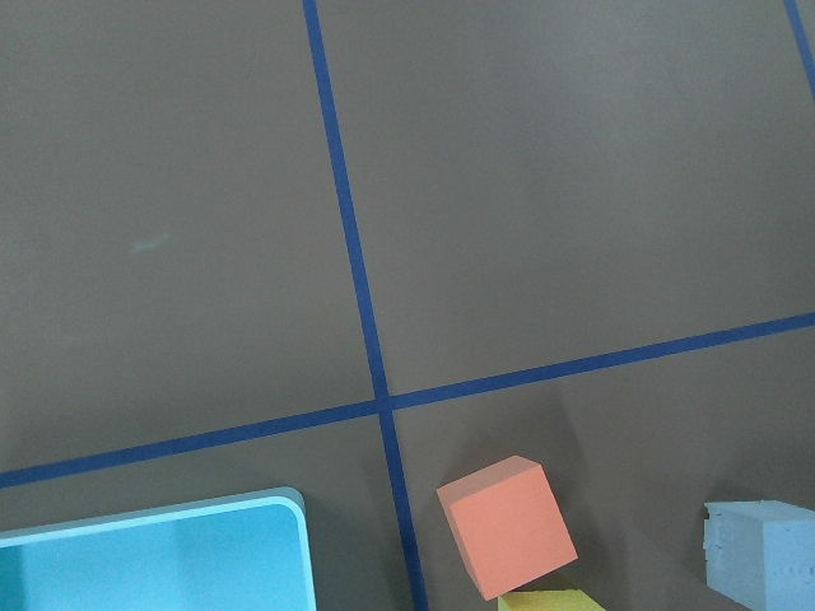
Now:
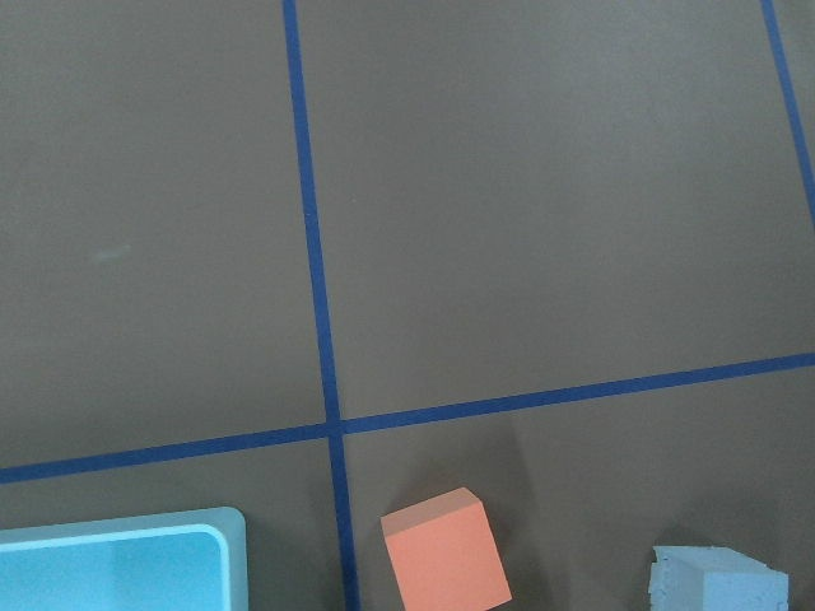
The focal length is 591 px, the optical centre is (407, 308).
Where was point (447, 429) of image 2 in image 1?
[494, 399]
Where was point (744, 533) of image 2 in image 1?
[792, 485]
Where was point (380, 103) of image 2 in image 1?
[406, 82]
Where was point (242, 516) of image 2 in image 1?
[300, 494]
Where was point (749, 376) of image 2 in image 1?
[786, 330]
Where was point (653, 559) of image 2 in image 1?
[706, 516]
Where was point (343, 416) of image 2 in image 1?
[391, 392]
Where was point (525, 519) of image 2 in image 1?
[577, 484]
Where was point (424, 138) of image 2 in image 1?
[452, 113]
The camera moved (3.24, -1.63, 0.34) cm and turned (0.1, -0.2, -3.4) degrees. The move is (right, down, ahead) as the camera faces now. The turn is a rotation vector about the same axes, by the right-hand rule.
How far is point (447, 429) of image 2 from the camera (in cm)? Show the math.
In image 1: (494, 399)
Lens distortion: small
Corrected for the turn = (494, 399) rotated by (-0.1, 0.2, 3.4) degrees = (491, 405)
Parallax in x = 491 - 447 = 44 px
Pixels from centre = 491 - 407 = 84 px
Depth = (focal length × move right - pixels from centre × move ahead) / parallax = (591 × 3.24 - 84 × 0.34) / 44 = (1914.84 - 28.56) / 44 = 1886.28 / 44 = 42.9 cm
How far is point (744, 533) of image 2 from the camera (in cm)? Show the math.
In image 1: (792, 485)
Lens distortion: small
Corrected for the turn = (792, 485) rotated by (-0.1, 0.2, 3.4) degrees = (784, 509)
Parallax in x = 784 - 744 = 40 px
Pixels from centre = 784 - 407 = 377 px
Depth = (focal length × move right - pixels from centre × move ahead) / parallax = (591 × 3.24 - 377 × 0.34) / 40 = (1914.84 - 128.18) / 40 = 1786.66 / 40 = 44.7 cm
